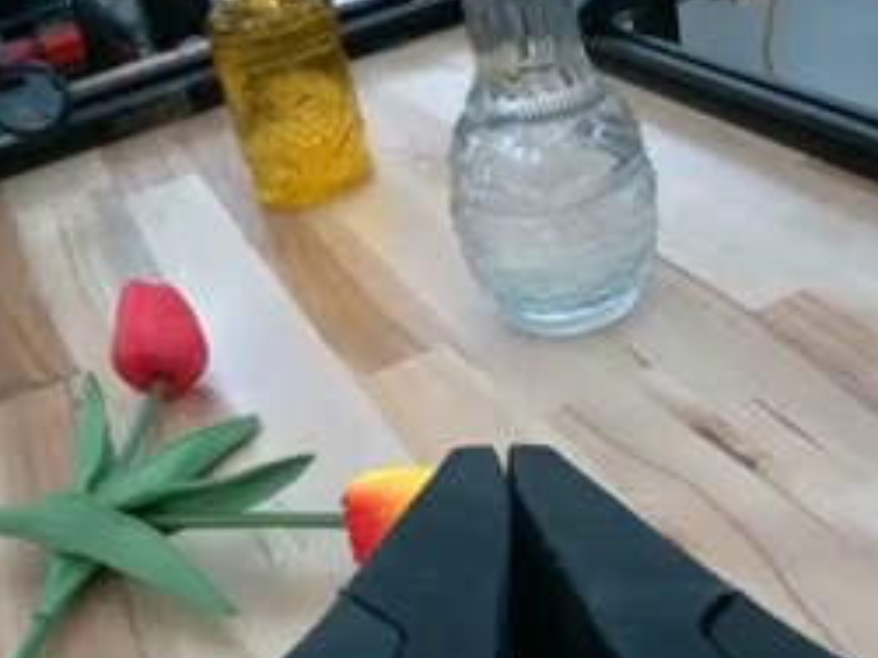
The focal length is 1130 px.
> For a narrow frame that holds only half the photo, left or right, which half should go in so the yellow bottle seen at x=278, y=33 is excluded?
Right.
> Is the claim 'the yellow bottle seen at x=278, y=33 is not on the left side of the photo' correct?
No.
